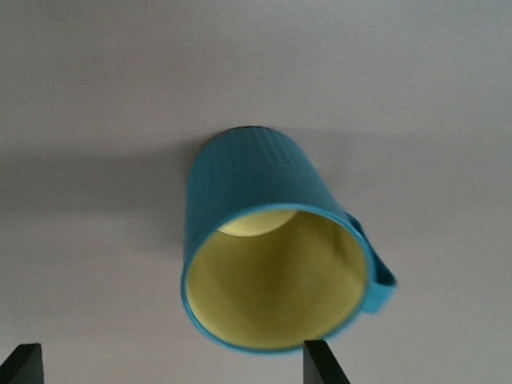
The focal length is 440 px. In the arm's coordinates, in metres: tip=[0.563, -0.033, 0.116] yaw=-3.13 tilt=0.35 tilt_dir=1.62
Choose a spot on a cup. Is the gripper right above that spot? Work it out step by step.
Cup: at (282, 266)
Going straight down, the gripper lands at: (180, 198)
Offset right in the image ~ 0.058 m
Offset up in the image ~ -0.026 m
Image right, in the arm's axes = (cos(yaw), sin(yaw)) = (cos(-3.13), sin(-3.13)) = (-1.000, -0.012)
Image up, in the arm's axes = (-sin(yaw), cos(yaw)) = (0.012, -1.000)
Move = offset right * image right + offset up * image up = 0.058 * (-1.000, -0.012) + (-0.026) * (0.012, -1.000) = (-0.058, 0.025) m
Goal = tip + move = (0.563, -0.033) + (-0.058, 0.025) = (0.505, -0.008) m
Length of the move = sqrt((-0.058)**2 + 0.025**2) = 0.063 m
Lined up (within 0.02 m)? 0.063 >= 0.02, so no
